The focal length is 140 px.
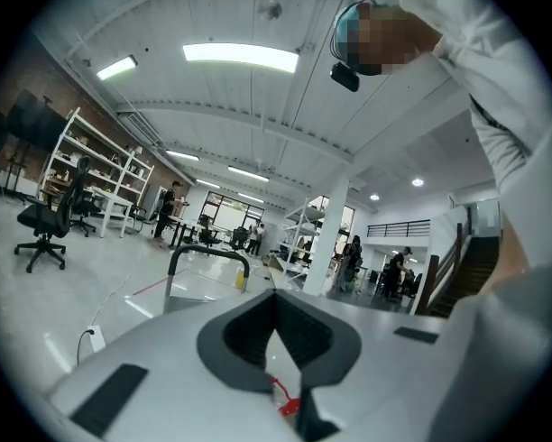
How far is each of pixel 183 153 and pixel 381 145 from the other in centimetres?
458.3

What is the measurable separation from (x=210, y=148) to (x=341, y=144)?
3349 mm

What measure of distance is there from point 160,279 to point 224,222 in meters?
3.316

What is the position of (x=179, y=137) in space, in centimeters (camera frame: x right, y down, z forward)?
(-276.2, -239.9, 307.0)

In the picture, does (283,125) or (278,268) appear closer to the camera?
(283,125)

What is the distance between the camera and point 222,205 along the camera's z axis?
4700 mm

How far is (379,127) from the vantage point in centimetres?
142.0

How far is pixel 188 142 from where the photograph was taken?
10.651 feet

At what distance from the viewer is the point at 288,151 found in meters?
2.730

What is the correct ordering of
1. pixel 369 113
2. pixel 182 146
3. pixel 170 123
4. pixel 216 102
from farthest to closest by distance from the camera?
pixel 182 146 > pixel 170 123 > pixel 216 102 > pixel 369 113

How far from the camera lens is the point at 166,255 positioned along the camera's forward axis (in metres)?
2.310

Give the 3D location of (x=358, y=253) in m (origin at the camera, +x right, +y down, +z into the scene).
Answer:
(2.116, 0.817, 3.134)

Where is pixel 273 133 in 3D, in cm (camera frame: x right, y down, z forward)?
(-3.8, -146.1, 206.7)

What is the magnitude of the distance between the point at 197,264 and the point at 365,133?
3929mm

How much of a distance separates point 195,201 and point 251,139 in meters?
3.149

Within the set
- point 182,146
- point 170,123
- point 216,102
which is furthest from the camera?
point 182,146

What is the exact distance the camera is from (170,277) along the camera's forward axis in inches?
23.68

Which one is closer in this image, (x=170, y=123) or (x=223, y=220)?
(x=170, y=123)

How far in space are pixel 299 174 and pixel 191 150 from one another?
3346 mm

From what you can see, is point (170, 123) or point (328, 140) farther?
point (170, 123)

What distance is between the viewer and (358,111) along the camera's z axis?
1343mm

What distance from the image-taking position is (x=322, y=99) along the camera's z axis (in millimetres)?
1385

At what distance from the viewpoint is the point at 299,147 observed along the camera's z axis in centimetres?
251.2
